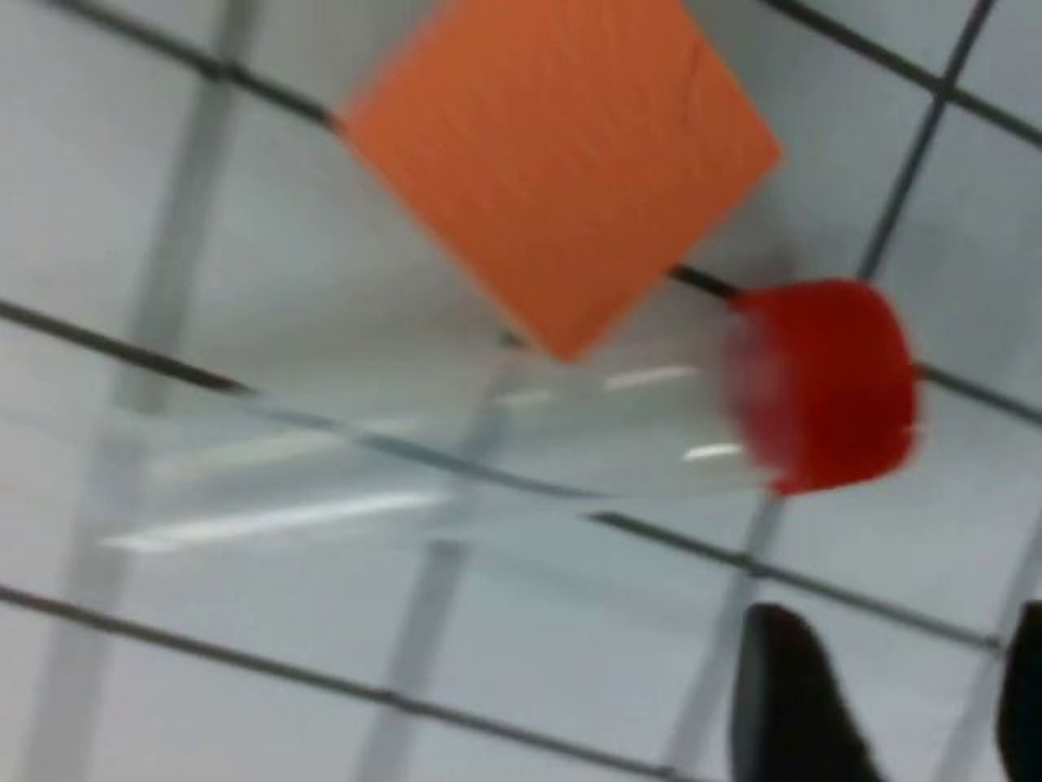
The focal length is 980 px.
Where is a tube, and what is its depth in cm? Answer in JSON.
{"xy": [487, 439], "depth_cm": 15.9}
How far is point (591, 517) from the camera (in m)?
0.160
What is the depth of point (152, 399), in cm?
15.2
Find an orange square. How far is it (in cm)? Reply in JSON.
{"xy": [554, 147], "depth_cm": 13.3}
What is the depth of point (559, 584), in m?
0.160
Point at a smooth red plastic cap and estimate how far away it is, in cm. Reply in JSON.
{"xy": [823, 382], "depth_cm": 15.0}
